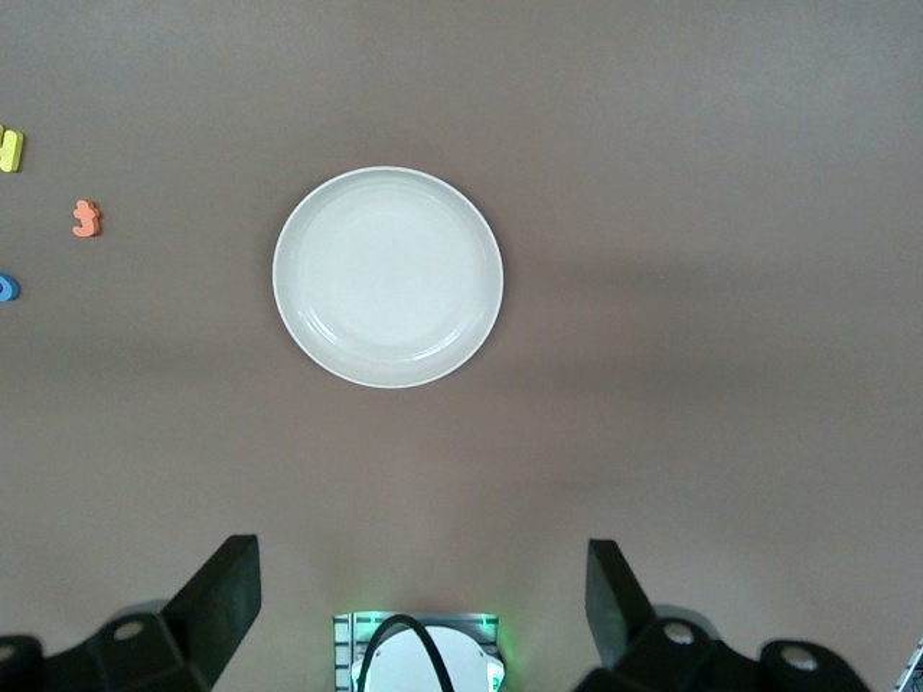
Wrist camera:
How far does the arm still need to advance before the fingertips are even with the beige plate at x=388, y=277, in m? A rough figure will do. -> 0.35
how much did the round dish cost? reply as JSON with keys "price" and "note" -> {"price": null, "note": "can't tell the price from a photo"}
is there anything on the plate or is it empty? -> The plate is empty.
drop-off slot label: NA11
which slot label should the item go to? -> Slot NA11
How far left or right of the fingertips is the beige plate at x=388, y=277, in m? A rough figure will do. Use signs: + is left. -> 0.05
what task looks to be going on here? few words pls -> Unclear, maybe tabletop pick-and-place
